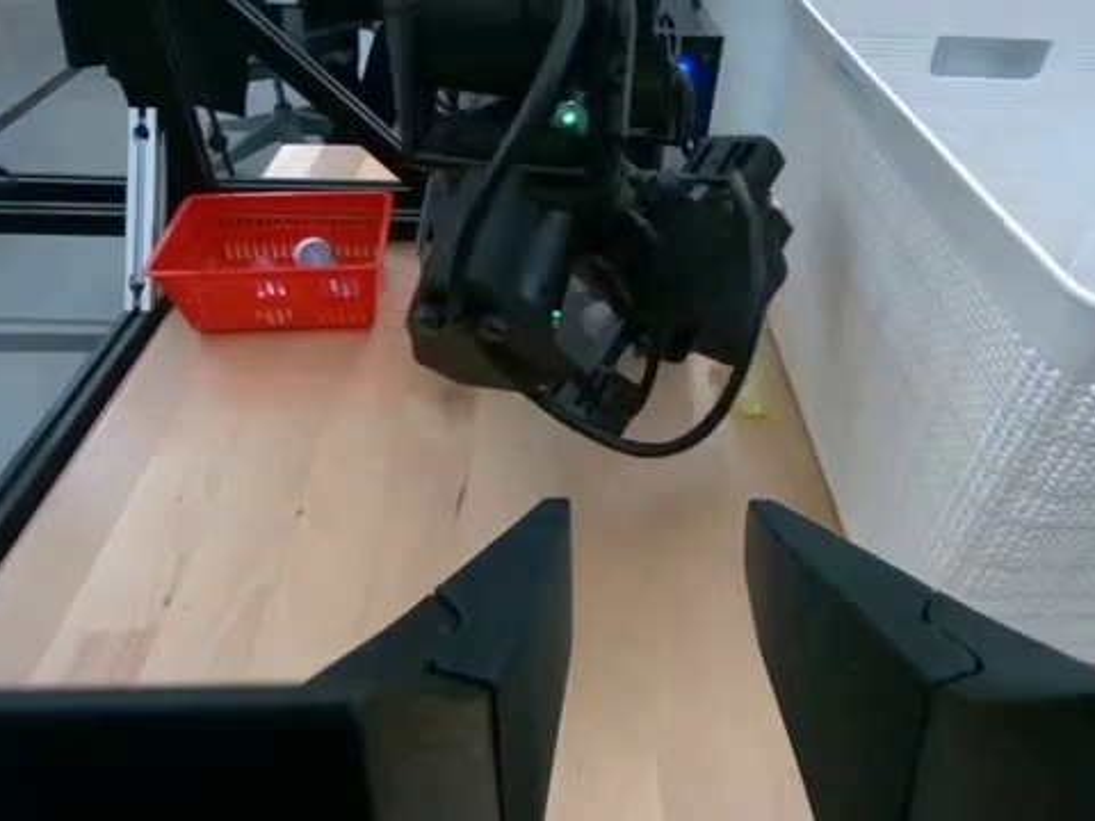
true width of the basket at [229, 274] (millimeters) = 152
the basket at [229, 274] distance from viewpoint (millimeters) = 473
